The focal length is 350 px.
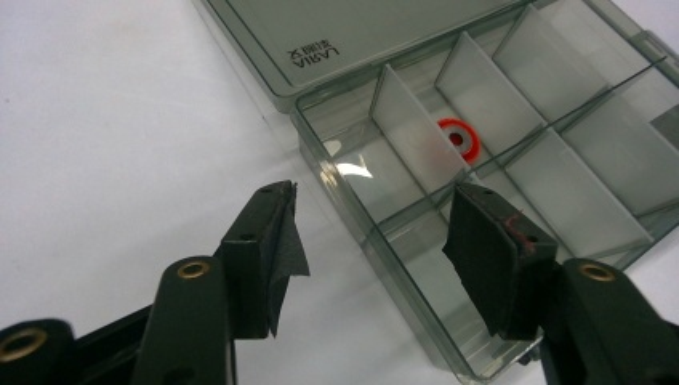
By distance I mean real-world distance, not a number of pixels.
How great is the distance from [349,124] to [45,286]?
0.160 meters

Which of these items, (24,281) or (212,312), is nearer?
(212,312)

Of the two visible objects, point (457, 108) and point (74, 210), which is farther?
point (457, 108)

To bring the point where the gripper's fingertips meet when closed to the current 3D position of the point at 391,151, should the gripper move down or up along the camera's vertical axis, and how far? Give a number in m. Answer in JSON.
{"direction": "up", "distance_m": 0.030}

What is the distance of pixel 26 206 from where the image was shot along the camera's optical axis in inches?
6.28

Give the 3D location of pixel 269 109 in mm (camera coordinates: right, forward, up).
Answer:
(-39, 194, 46)

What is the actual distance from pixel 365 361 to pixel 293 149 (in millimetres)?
109

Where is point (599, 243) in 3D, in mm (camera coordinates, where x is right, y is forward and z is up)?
(123, 163, -24)

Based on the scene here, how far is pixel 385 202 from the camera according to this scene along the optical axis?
0.591 feet

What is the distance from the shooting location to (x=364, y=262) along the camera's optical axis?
0.551 feet

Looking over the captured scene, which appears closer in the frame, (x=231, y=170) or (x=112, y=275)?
(x=112, y=275)

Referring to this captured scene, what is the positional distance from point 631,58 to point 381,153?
15.8 centimetres

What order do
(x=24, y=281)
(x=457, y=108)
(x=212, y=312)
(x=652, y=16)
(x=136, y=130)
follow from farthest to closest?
1. (x=652, y=16)
2. (x=457, y=108)
3. (x=136, y=130)
4. (x=24, y=281)
5. (x=212, y=312)

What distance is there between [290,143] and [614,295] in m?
0.154

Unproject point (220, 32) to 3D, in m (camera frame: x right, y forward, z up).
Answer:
(-0.073, 0.211, 0.097)

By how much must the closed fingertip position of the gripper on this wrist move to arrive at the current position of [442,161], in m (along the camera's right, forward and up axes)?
(0.037, 0.044, 0.022)

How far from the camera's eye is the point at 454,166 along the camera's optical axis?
0.152 m

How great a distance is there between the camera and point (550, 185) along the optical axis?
17.2cm

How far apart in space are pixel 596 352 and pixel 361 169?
141 mm

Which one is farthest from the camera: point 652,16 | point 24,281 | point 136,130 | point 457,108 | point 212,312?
point 652,16

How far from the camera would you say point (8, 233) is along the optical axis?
0.154 meters

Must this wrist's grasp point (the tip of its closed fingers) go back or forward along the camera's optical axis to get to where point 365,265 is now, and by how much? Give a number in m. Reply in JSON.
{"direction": "forward", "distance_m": 0.054}

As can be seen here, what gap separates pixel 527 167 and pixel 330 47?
0.123m

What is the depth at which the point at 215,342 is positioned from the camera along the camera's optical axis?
0.052m

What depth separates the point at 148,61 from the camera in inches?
7.75

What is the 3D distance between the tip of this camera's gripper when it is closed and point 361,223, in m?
0.027

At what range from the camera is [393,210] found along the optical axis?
0.587 ft
